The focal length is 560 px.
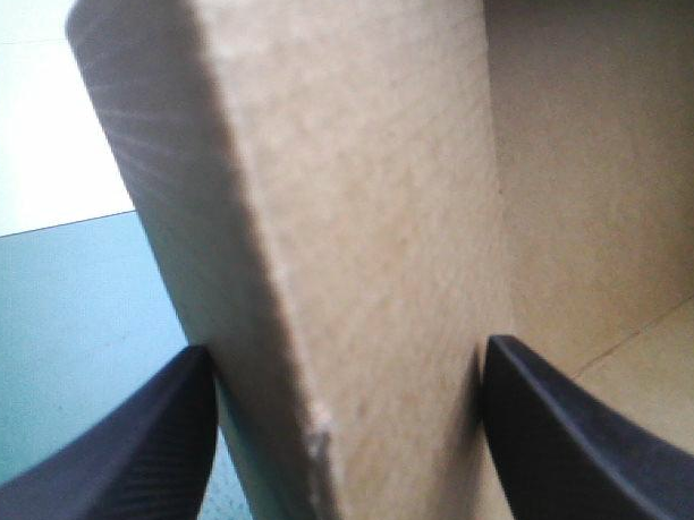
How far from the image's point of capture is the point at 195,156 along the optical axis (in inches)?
2.85

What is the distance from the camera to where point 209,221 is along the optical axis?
0.079m

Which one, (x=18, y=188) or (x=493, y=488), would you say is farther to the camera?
(x=18, y=188)

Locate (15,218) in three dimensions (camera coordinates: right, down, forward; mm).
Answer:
(-303, -39, 515)

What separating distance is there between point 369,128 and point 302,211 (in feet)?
0.064

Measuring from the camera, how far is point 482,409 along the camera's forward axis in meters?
0.124

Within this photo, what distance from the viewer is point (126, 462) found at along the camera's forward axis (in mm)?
76

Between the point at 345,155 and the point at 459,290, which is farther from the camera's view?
the point at 459,290

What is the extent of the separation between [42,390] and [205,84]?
1.450 feet

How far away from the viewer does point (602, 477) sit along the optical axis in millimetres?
71

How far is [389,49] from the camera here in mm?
85

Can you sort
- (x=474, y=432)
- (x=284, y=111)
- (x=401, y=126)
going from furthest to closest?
1. (x=474, y=432)
2. (x=401, y=126)
3. (x=284, y=111)

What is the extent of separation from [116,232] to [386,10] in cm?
50.3

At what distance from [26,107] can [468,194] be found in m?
0.619

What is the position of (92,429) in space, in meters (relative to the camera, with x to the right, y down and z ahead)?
(-0.038, 0.025, 0.086)

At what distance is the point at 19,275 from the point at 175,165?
1.551 ft

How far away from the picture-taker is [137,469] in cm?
7.9

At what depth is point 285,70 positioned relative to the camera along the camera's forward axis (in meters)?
0.065

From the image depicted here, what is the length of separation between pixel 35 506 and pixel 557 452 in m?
0.069

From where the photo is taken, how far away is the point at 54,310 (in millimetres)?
470

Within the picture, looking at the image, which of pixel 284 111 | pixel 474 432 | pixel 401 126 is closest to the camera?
pixel 284 111

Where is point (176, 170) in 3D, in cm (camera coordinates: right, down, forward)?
(-2.6, -1.4, 8.4)

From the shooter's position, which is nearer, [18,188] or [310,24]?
[310,24]
